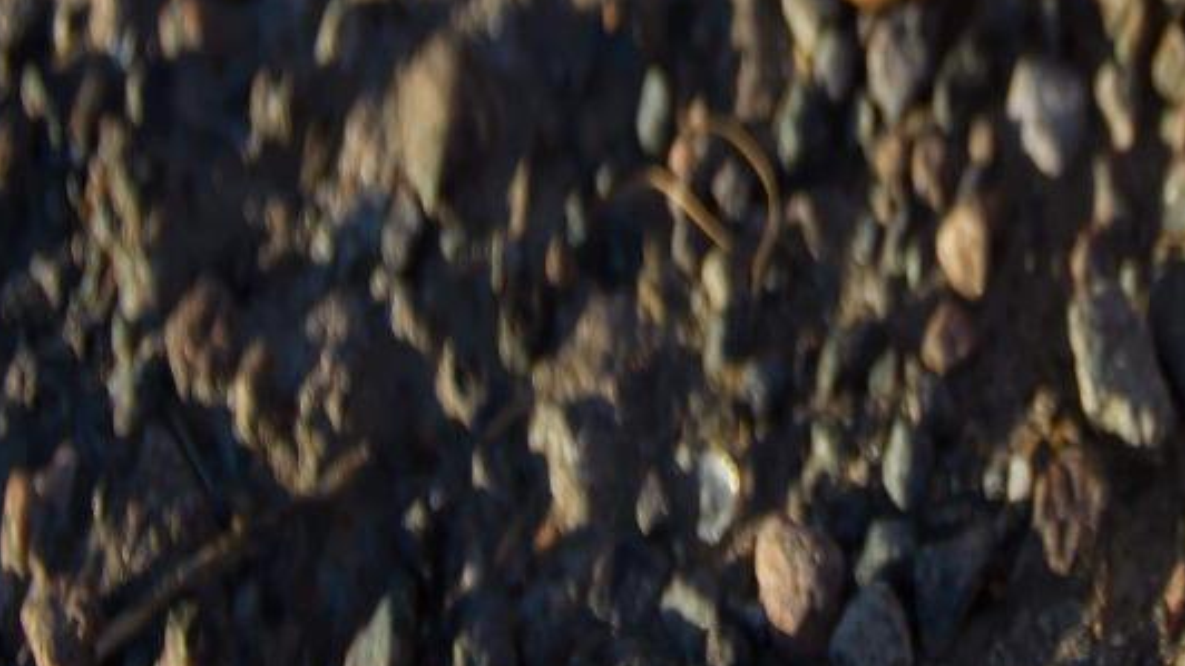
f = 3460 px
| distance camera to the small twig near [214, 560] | 164 mm. |
